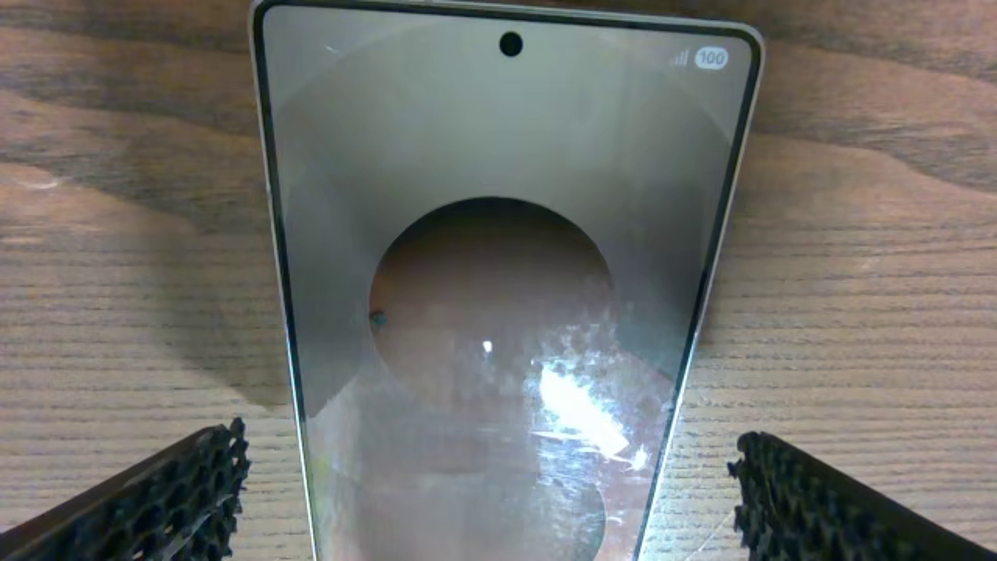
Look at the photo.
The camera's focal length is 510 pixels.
In the gripper's own frame, what is the left/right and up/down move toward the phone at column 503, row 141?
1: right by 0.1 cm, up by 5.6 cm 2: right by 0.1 cm, down by 5.6 cm
-> 1
camera to the phone at column 503, row 141 distance pls
1: 8.6 cm 2: 21.8 cm 3: 34.8 cm 4: 13.7 cm
-> 1
